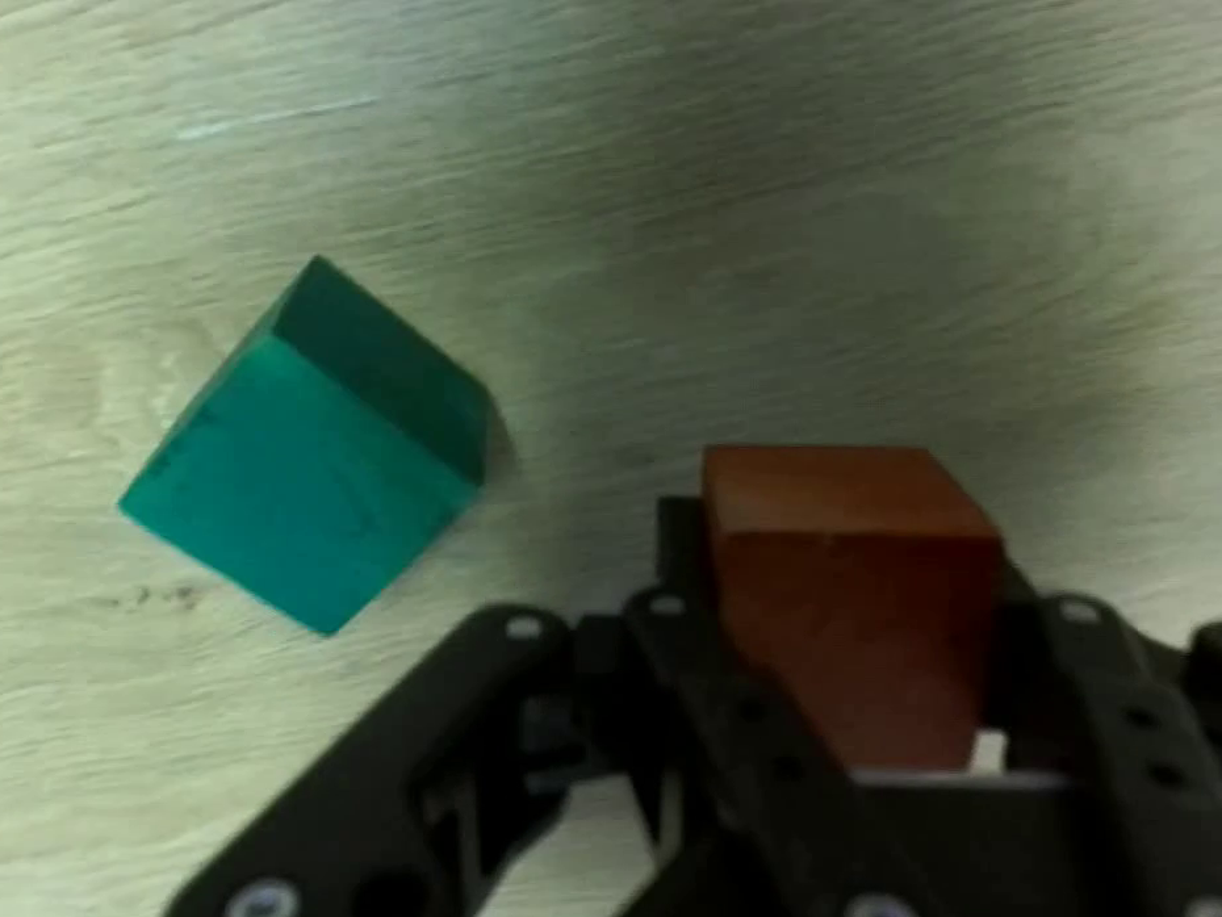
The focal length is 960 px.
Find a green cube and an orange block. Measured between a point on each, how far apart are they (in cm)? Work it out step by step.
Green cube: pixel (312, 474), depth ≈ 18.5 cm
Orange block: pixel (854, 540), depth ≈ 13.5 cm
Difference in the image plane ≈ 9.3 cm
Depth difference = 18.5 − 13.5 = 5.0 cm
Total distance = √(difference in the image plane² + depth difference²) = √(9.3² + 5.0²) = 10.6 cm
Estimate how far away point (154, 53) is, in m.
0.195
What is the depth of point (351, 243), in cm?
21.6
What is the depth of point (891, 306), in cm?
23.5
